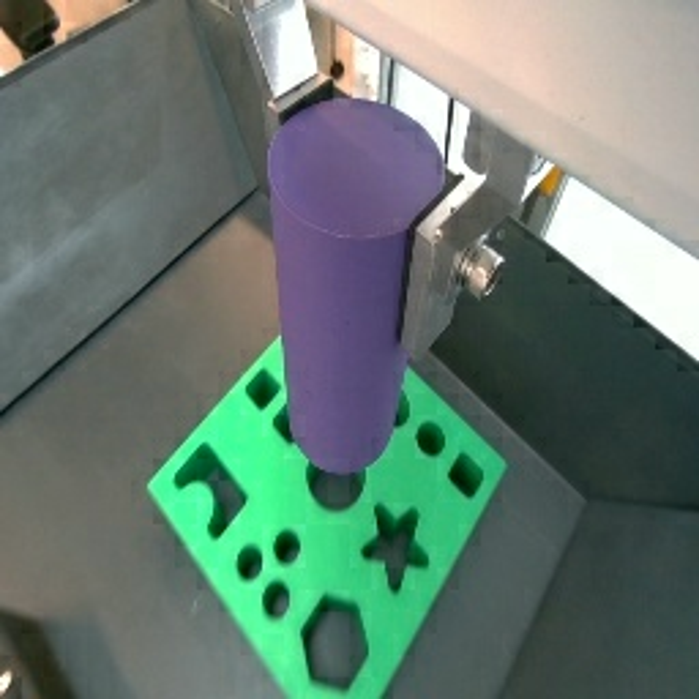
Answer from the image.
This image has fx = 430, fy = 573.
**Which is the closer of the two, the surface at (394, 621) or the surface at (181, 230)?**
the surface at (394, 621)

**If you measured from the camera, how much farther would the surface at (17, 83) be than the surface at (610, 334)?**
~10.3 cm

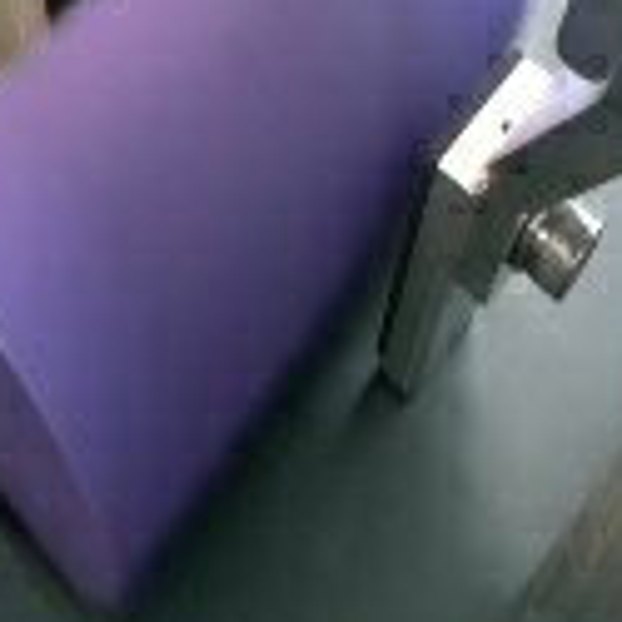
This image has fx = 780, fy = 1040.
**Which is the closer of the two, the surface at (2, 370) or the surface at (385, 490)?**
the surface at (2, 370)

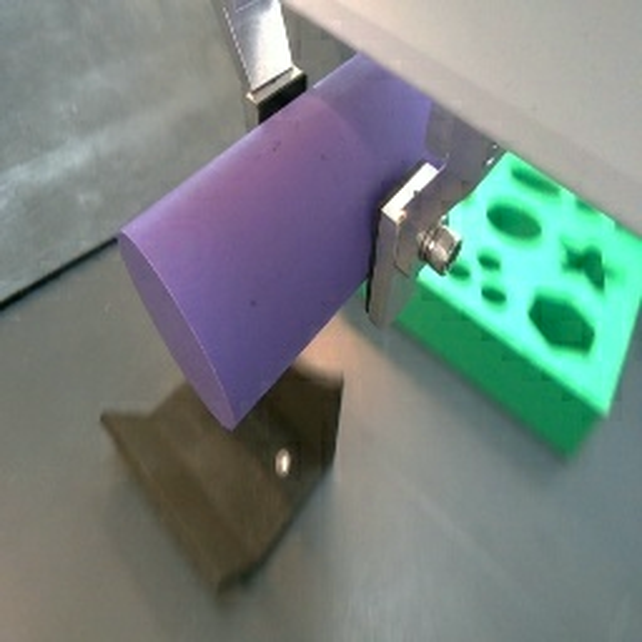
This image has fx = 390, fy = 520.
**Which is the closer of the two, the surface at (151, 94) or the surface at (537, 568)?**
the surface at (537, 568)

